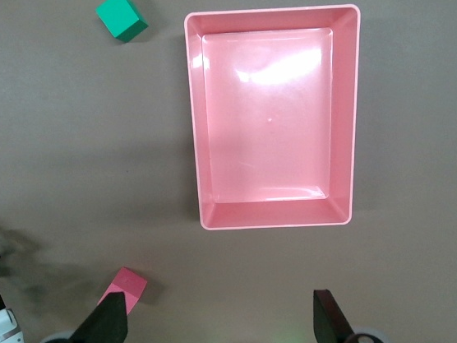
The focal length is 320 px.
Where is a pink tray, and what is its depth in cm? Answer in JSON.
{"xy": [273, 72], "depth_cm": 54.0}
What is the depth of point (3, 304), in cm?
53.7
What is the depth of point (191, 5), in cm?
51.4
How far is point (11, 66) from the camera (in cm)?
54.2
